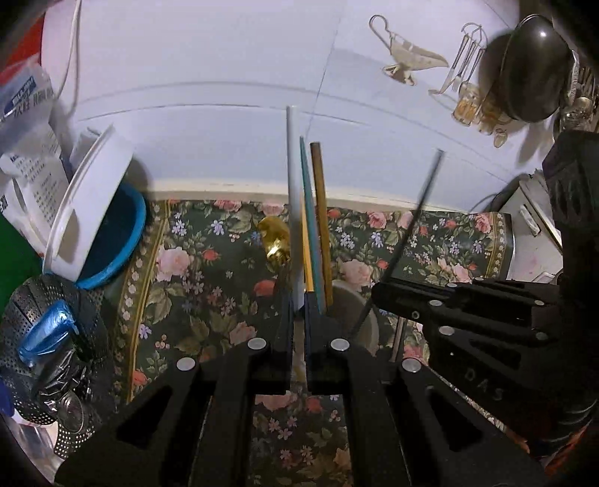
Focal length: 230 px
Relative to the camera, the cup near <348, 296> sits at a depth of 20.9 cm.
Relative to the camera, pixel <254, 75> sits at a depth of 21.4 cm.
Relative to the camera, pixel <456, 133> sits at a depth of 29.8 cm.
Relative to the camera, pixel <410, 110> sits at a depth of 26.7 cm.
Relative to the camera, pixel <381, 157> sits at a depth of 33.5 cm.
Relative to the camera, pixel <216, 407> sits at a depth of 4.8 cm.
